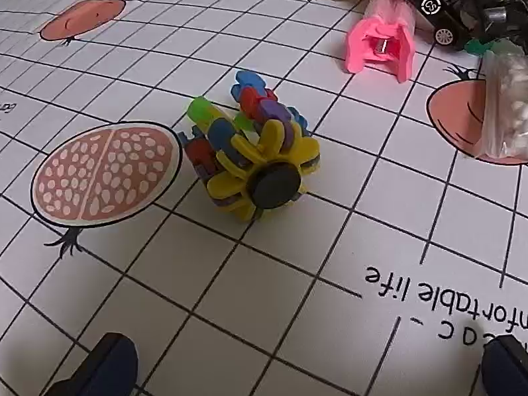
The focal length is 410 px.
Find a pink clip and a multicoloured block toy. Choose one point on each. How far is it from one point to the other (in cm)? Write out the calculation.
Pink clip: at (381, 37), depth: about 18.5 cm
Multicoloured block toy: at (256, 159), depth: about 11.8 cm
Difference across the image: about 9.0 cm
Depth difference = 18.5 - 11.8 = 6.7 cm
Distance = sqrt(difference across the image^2 + depth difference^2) = sqrt(9.0^2 + 6.7^2) = 11.2 cm
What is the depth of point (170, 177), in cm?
14.3
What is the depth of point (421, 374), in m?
0.103
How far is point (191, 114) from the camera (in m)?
0.129
